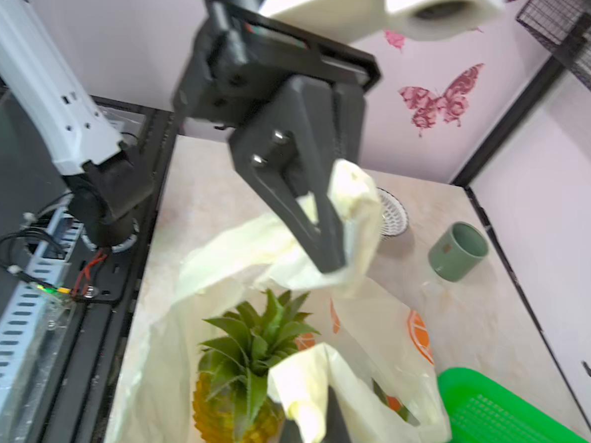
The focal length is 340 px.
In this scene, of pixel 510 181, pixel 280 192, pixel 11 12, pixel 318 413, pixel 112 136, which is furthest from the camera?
pixel 510 181

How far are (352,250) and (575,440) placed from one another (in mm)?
474

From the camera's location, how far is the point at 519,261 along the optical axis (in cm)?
72.0

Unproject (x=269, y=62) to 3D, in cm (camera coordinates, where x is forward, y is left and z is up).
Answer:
(13.3, 1.0, 5.9)

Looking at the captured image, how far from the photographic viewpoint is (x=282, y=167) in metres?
0.18

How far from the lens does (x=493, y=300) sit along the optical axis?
641 mm

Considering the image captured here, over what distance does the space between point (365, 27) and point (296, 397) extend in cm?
14.1

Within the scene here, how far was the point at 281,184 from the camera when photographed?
0.585 ft

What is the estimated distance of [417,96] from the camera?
717 millimetres

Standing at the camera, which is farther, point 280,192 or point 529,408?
point 529,408

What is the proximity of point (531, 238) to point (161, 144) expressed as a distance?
0.79 metres

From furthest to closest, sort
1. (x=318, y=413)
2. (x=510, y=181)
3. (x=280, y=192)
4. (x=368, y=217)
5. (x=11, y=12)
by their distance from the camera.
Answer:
1. (x=510, y=181)
2. (x=11, y=12)
3. (x=280, y=192)
4. (x=368, y=217)
5. (x=318, y=413)

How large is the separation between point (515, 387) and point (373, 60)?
0.59m

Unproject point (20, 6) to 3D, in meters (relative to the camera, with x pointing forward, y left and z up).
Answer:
(0.319, 0.253, 0.185)

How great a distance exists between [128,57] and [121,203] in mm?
373

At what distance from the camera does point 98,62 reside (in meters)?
0.65

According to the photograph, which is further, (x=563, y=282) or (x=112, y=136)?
(x=563, y=282)

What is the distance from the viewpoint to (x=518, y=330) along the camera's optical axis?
24.16 inches

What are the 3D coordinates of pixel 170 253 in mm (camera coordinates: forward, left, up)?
(525, 190, -45)

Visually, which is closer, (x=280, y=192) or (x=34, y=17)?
(x=280, y=192)

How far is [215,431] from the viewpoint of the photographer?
327mm

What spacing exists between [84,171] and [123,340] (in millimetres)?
200

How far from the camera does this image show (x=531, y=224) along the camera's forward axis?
701 mm
